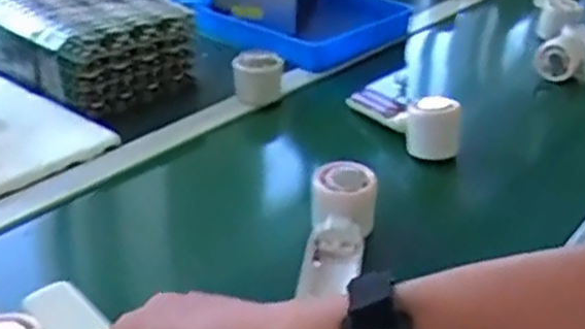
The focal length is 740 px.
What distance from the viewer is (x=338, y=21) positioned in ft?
4.03

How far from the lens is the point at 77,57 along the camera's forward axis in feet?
2.72

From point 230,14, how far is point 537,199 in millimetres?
567

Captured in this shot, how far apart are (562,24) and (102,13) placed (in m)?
0.70

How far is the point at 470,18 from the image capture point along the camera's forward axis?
4.819ft

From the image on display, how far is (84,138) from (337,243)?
0.32 metres

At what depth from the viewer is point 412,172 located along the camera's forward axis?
819 mm

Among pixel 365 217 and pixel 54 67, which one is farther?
pixel 54 67

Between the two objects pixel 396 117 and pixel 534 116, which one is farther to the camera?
pixel 534 116

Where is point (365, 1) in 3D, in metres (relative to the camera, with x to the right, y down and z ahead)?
(0.115, -0.257, 1.166)

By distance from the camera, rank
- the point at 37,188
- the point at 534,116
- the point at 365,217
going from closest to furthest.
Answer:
the point at 365,217
the point at 37,188
the point at 534,116

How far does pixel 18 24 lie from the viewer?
90.2cm

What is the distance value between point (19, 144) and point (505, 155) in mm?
737

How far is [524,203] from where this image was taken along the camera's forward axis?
1.21 meters

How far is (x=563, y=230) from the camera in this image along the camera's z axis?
1.18 m

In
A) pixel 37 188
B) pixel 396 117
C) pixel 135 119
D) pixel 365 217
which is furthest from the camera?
pixel 135 119

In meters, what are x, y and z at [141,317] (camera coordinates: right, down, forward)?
(-0.080, 0.081, 0.405)

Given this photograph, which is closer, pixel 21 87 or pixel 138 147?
pixel 138 147

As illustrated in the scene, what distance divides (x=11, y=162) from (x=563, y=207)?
2.641ft

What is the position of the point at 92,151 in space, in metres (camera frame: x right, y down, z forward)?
(-0.206, -0.014, 0.787)

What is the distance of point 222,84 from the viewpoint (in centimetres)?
102.6

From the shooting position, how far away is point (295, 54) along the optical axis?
3.326ft

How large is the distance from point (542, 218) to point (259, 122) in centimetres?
51.7
